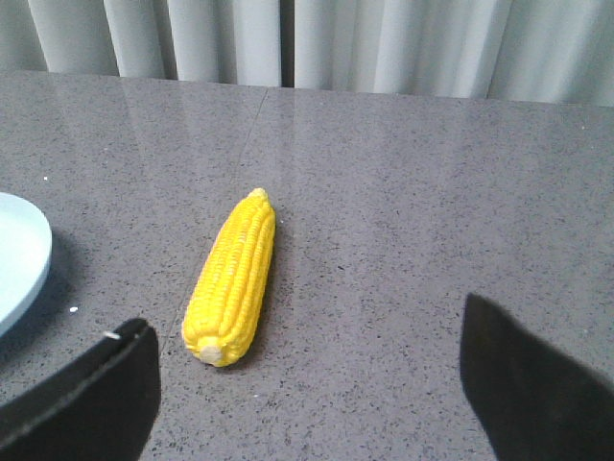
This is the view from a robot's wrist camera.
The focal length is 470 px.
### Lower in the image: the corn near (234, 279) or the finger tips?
the finger tips

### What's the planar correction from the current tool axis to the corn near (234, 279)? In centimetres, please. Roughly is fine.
left: 5 / down: 8

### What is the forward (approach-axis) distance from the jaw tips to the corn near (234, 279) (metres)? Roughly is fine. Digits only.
0.19

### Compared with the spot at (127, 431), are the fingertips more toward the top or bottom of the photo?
top

